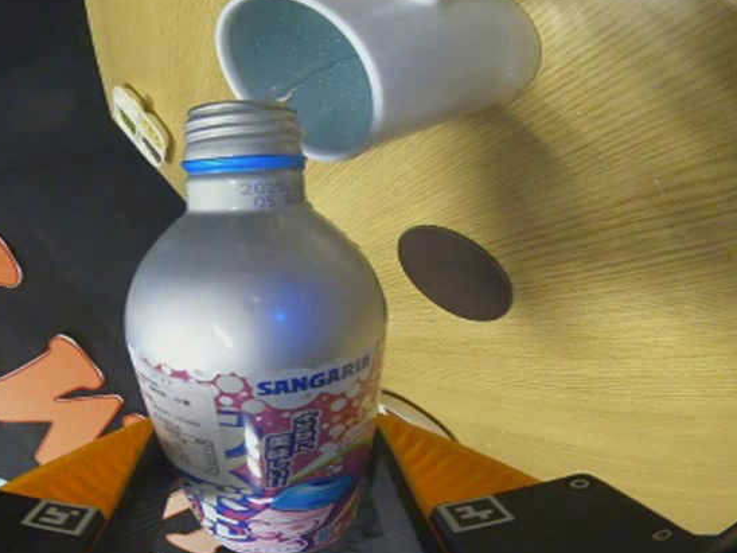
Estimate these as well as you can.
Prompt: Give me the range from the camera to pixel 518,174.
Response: 170 mm

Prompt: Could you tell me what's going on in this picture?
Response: A gripper with orange fingers holds an open silver Sangaria bottle near the mouth of a white cup, above a light wooden surface.

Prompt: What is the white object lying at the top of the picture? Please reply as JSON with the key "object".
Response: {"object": "cup"}

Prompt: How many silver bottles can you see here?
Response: Just one

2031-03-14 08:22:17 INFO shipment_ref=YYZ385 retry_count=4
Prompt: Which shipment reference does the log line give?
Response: The shipment reference is YYZ385.

